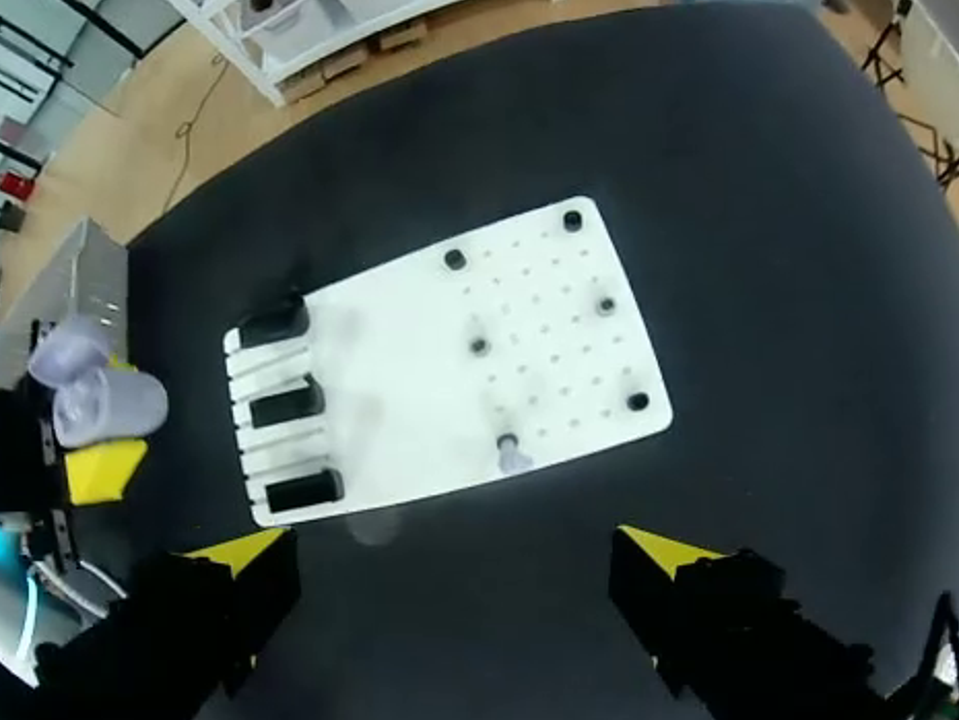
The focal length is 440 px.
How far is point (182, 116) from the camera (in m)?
1.502
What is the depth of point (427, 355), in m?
0.274
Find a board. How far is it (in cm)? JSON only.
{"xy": [539, 345], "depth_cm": 26.0}
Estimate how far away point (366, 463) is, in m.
0.276
